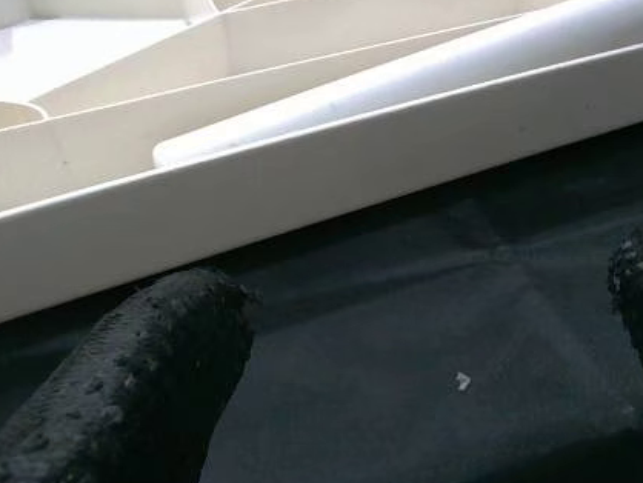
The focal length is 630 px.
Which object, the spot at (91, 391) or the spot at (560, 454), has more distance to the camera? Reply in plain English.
The spot at (560, 454) lies farther out.
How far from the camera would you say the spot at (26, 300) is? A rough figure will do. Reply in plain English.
It's about 16 centimeters away.
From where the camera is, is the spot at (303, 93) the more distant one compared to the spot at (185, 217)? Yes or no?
yes
